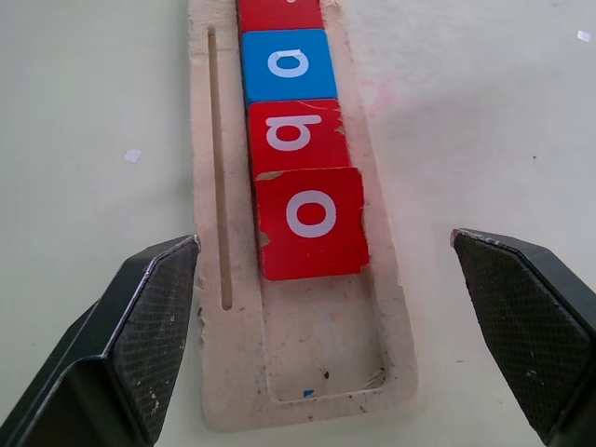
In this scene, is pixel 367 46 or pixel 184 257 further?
pixel 367 46

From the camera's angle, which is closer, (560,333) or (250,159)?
(560,333)

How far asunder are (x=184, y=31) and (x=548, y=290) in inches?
5.95

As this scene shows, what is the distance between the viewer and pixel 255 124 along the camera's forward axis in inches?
4.87

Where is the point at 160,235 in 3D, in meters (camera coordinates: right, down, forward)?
(-0.043, 0.004, 0.118)

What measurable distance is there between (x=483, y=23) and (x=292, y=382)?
0.160 metres

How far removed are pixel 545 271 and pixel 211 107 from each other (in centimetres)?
11.1

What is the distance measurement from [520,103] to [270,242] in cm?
11.2

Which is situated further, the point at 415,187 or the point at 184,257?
the point at 415,187

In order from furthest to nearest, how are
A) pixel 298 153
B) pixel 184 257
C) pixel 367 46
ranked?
pixel 367 46, pixel 298 153, pixel 184 257

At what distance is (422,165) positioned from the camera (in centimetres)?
13.0

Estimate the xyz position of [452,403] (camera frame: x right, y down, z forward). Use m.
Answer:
(0.044, 0.050, 0.101)

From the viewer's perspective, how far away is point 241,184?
0.121 m

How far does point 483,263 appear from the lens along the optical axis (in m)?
0.085

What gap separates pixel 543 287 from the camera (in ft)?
0.216

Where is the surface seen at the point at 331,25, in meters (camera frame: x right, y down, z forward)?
(0.015, -0.078, 0.144)

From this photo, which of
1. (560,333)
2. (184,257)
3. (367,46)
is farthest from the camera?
(367,46)

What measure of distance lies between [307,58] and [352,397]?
0.114 m

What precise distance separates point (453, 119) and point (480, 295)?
7.6cm

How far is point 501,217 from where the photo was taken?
123 mm

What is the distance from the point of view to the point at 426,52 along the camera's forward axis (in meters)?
0.147

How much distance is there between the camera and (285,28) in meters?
0.138

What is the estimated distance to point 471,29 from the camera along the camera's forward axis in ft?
0.500
